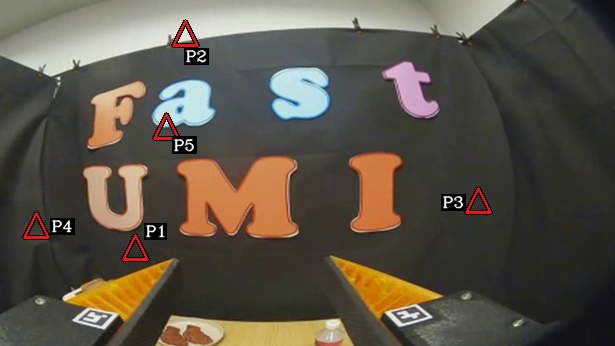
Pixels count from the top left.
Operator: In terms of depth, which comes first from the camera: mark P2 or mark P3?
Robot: Mark P3.
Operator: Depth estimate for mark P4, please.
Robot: 64.0 centimetres.
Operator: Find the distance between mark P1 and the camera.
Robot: 72.8 centimetres.
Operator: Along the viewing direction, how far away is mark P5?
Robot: 76.9 centimetres.
